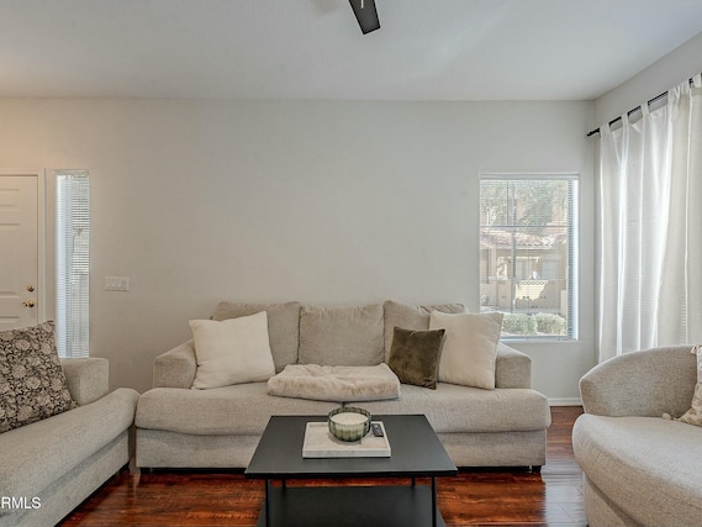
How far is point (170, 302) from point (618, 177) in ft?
12.4

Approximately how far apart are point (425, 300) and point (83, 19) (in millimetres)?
3044

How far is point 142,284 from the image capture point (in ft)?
12.0

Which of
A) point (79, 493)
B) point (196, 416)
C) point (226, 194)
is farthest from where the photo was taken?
point (226, 194)

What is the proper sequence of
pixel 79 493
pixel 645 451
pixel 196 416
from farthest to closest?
pixel 196 416, pixel 79 493, pixel 645 451

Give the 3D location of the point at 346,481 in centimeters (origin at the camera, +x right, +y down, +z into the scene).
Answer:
(-3, 126, 249)

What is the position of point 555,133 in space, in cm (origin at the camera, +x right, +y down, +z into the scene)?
(179, -113, 379)

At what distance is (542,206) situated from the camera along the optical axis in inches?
152

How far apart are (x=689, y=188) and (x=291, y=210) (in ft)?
9.07

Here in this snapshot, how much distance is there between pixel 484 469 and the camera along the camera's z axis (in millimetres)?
2624

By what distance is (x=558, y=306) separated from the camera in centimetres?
386

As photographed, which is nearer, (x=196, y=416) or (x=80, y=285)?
(x=196, y=416)

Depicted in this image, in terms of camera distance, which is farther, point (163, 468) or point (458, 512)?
point (163, 468)

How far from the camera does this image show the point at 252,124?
368 cm

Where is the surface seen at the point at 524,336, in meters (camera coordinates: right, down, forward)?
(1.54, 0.65, 3.83)

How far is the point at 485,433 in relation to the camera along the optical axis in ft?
8.46

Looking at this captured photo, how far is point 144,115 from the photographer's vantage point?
3.65 meters

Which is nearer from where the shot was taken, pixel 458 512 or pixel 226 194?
pixel 458 512

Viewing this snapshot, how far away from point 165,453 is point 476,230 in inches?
113

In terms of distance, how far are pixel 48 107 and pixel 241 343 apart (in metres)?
2.71

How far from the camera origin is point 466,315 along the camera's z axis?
3.04 meters

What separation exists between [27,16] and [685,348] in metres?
4.02

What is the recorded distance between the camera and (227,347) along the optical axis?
2.87 meters
